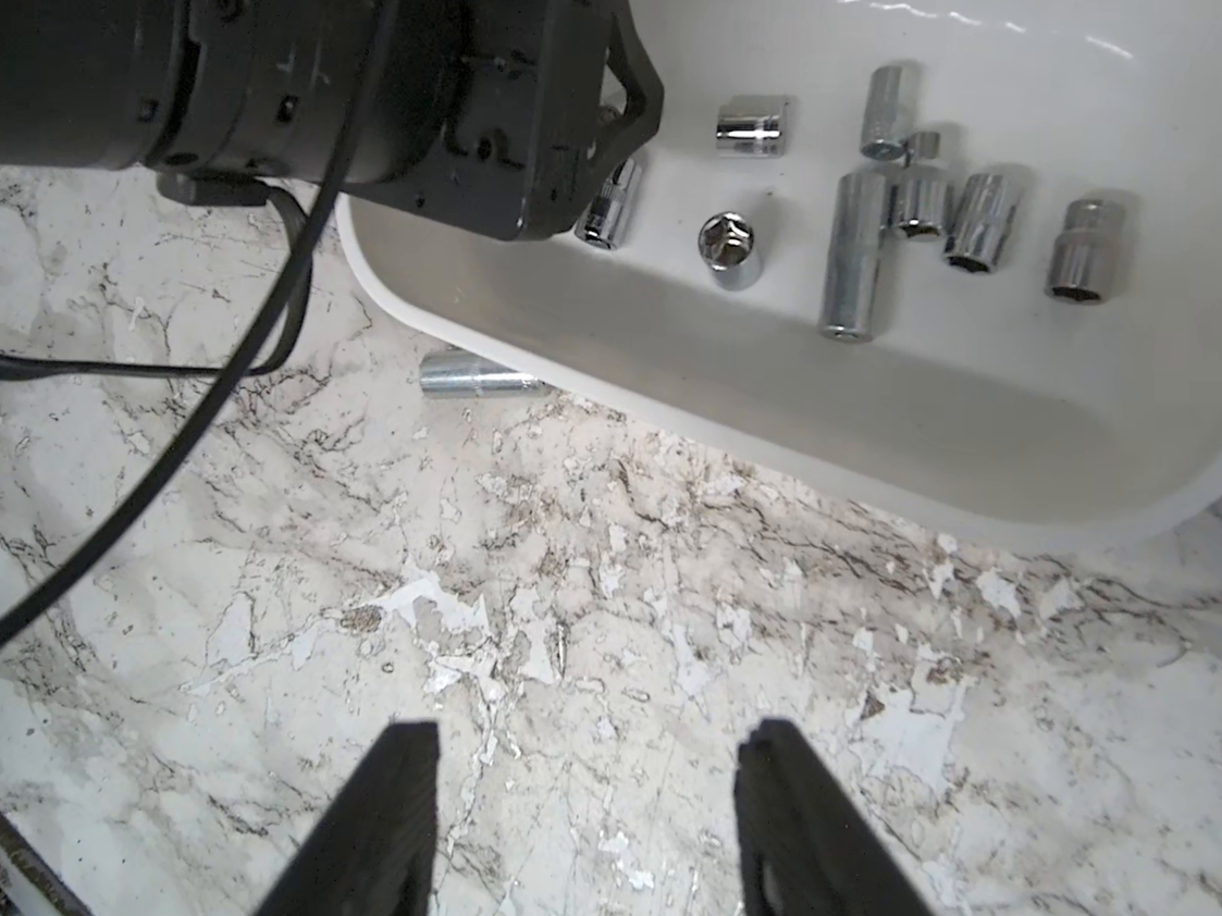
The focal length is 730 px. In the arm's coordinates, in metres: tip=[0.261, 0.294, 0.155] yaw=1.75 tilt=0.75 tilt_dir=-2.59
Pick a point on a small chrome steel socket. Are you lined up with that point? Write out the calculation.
Small chrome steel socket: pixel (1088, 243)
Spot straight below the gripper: (719, 634)
Error right in the picture ≈ 0.108 m
Error up in the picture ≈ 0.102 m
Picture right, in the arm's axes = (cos(yaw), sin(yaw)) = (cos(1.75), sin(1.75)) = (-0.178, 0.984)
Picture up, in the arm's axes = (-sin(yaw), cos(yaw)) = (-0.984, -0.178)
Move = error right * picture right + error up * picture up = 0.108 * (-0.178, 0.984) + 0.102 * (-0.984, -0.178) = (-0.120, 0.088) m
Target = tip + move = (0.261, 0.294) + (-0.120, 0.088) = (0.141, 0.382) m
Distance to move = sqrt((-0.120)^2 + 0.088^2) = 0.149 m
Lined up (within 0.02 m)? 0.149 >= 0.02, so no
